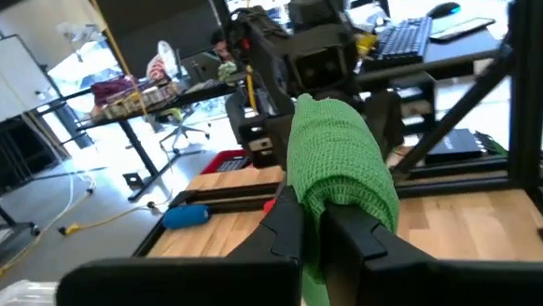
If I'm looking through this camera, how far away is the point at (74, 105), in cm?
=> 401.8 centimetres
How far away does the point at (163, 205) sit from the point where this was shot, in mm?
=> 2539 millimetres
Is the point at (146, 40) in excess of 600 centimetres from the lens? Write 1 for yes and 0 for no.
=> 0
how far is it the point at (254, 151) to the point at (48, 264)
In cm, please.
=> 277.3 centimetres
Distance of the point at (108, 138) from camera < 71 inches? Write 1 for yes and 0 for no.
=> 0
